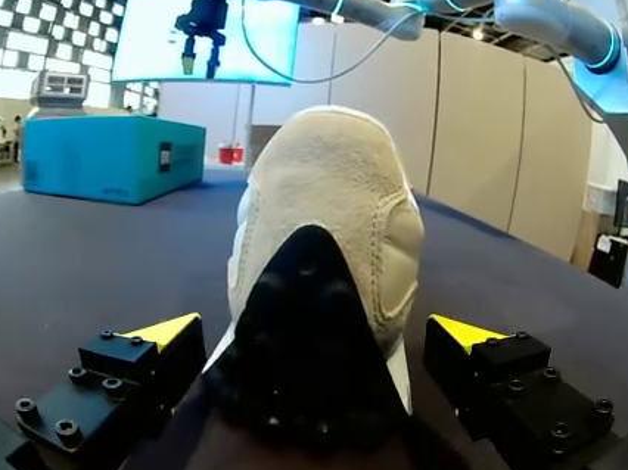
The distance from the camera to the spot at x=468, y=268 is 0.315 m.
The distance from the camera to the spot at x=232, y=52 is 1.360 m.
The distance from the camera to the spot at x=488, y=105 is 1.974 m.
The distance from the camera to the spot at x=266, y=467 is 0.091 m.
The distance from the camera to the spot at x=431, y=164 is 2.162 m.
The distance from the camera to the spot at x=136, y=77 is 1.342 m.
